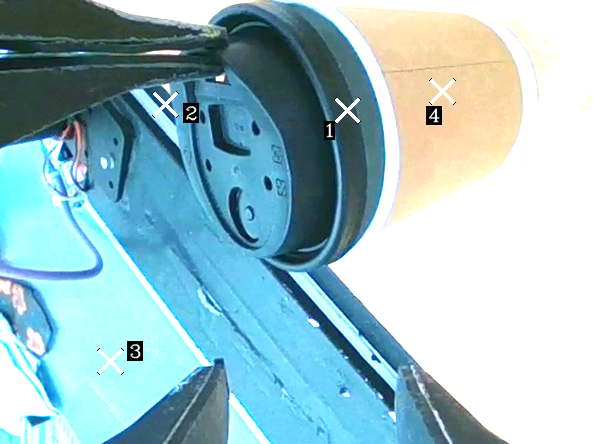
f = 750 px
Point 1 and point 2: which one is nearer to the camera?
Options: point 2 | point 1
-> point 1
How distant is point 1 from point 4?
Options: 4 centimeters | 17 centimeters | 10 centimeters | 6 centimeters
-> 4 centimeters
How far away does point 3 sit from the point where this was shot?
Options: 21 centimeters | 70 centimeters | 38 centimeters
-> 70 centimeters
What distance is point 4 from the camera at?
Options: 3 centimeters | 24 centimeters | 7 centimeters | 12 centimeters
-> 24 centimeters
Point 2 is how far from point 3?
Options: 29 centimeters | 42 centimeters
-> 29 centimeters
